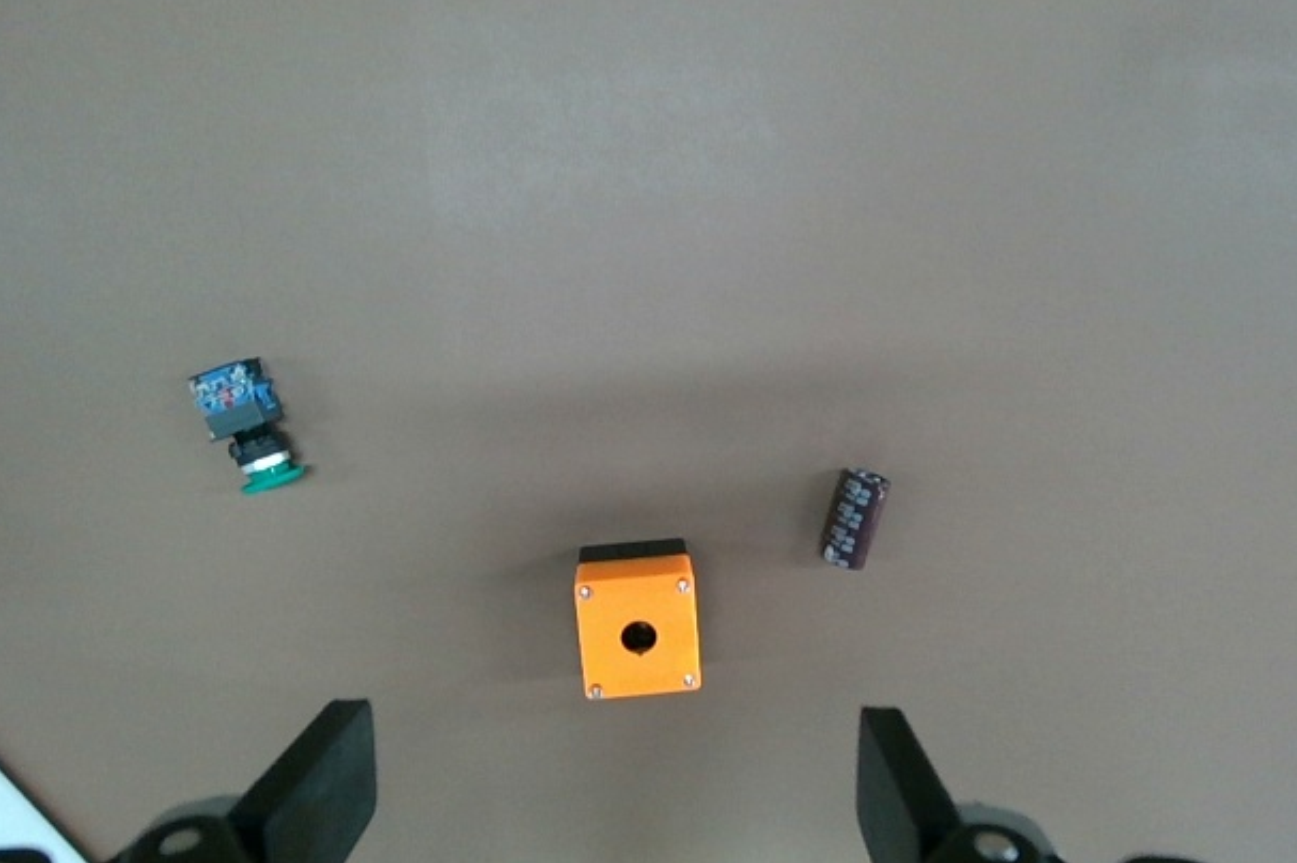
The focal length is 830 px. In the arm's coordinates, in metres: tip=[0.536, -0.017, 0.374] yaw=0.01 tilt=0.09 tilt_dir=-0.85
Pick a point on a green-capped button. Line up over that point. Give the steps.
Green-capped button: at (246, 424)
Where the gripper would land: (621, 412)
Offset right in the picture ≈ -0.222 m
Offset up in the picture ≈ 0.002 m
Picture right, in the arm's axes = (cos(yaw), sin(yaw)) = (cos(0.01), sin(0.01)) = (1.000, 0.010)
Picture up, in the arm's axes = (-sin(yaw), cos(yaw)) = (-0.010, 1.000)
Move = offset right × picture right + offset up × picture up = -0.222 × (1.000, 0.010) + 0.002 × (-0.010, 1.000) = (-0.222, 0.000) m
New position = tip + move = (0.536, -0.017) + (-0.222, 0.000) = (0.314, -0.017) m
Length of the move = √((-0.222)² + 0.000²) = 0.222 m
Already lined up (within 0.02 m)? 0.222 ≥ 0.02, so no
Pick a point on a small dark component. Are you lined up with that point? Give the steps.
Small dark component: at (853, 520)
Where the gripper would land: (621, 412)
Offset right in the picture ≈ 0.148 m
Offset up in the picture ≈ -0.070 m
Picture right, in the arm's axes = (cos(yaw), sin(yaw)) = (cos(0.01), sin(0.01)) = (1.000, 0.010)
Picture up, in the arm's axes = (-sin(yaw), cos(yaw)) = (-0.010, 1.000)
Move = offset right × picture right + offset up × picture up = 0.148 × (1.000, 0.010) + (-0.070) × (-0.010, 1.000) = (0.149, -0.069) m
New position = tip + move = (0.536, -0.017) + (0.149, -0.069) = (0.685, -0.086) m
Length of the move = √(0.149² + (-0.069)²) = 0.164 m
Lined up (within 0.02 m)? 0.164 ≥ 0.02, so no
